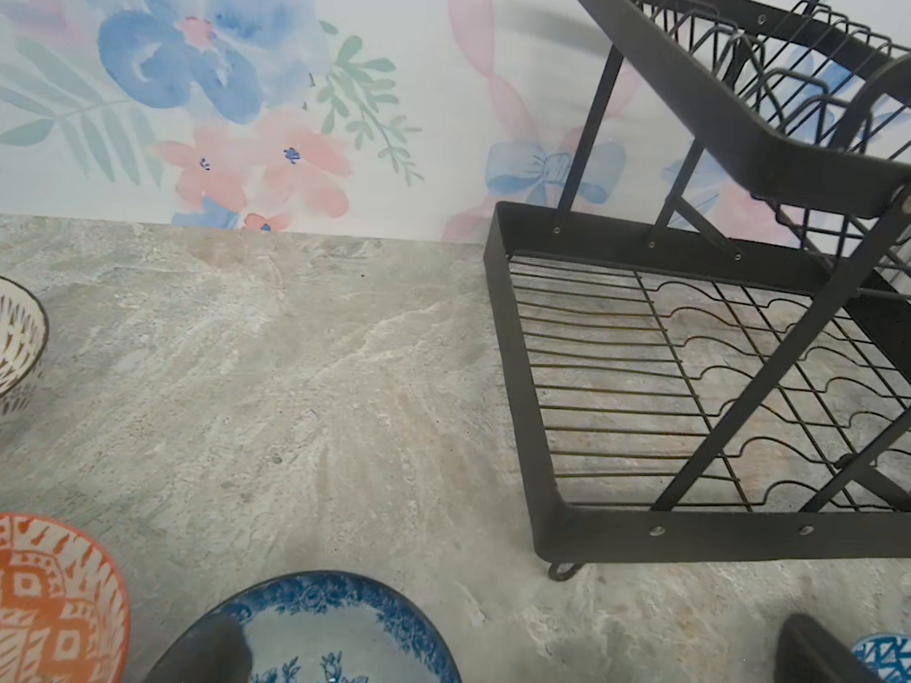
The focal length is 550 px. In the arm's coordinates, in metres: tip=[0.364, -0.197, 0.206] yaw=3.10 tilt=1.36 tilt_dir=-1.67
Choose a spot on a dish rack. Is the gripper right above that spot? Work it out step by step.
Dish rack: at (706, 449)
Going straight down, the gripper lands: below the picture
Gap right in the picture ≈ 0.116 m
Gap up in the picture ≈ 0.125 m
Picture right, in the arm's axes = (cos(yaw), sin(yaw)) = (cos(3.10), sin(3.10)) = (-0.999, 0.042)
Picture up, in the arm's axes = (-sin(yaw), cos(yaw)) = (-0.042, -0.999)
Move = gap right · picture right + gap up · picture up = 0.116 · (-0.999, 0.042) + 0.125 · (-0.042, -0.999) = (-0.121, -0.120) m
New position = tip + move = (0.364, -0.197) + (-0.121, -0.120) = (0.243, -0.317) m
Length of the move = √((-0.121)² + (-0.120)²) = 0.170 m
Lined up (within 0.02 m)? 0.170 ≥ 0.02, so no
